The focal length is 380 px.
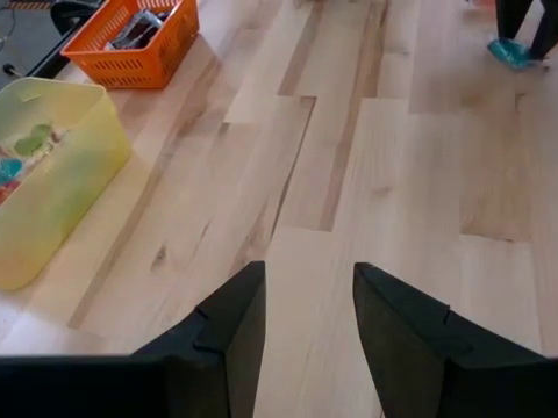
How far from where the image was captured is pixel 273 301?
0.842ft

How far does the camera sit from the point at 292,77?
0.403 metres

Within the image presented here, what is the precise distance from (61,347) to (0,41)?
3.488 meters

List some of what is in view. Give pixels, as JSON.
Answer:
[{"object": "yellow tub", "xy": [12, 185]}]

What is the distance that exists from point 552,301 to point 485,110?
174mm

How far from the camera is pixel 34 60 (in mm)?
2532

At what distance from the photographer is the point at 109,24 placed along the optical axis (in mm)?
467

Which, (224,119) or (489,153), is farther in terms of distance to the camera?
(224,119)

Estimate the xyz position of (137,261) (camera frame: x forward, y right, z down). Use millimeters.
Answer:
(295, -112, 42)

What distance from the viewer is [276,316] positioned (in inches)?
9.85

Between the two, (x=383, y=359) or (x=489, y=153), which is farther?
(x=489, y=153)

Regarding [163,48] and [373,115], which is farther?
[163,48]

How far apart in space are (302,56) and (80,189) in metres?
0.270

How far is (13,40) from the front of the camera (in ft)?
9.142

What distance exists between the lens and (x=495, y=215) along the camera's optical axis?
0.266m

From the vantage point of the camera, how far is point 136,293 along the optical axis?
279mm

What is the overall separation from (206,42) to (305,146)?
0.239 m

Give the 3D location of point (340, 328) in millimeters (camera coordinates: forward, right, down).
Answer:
(238, 39, 76)
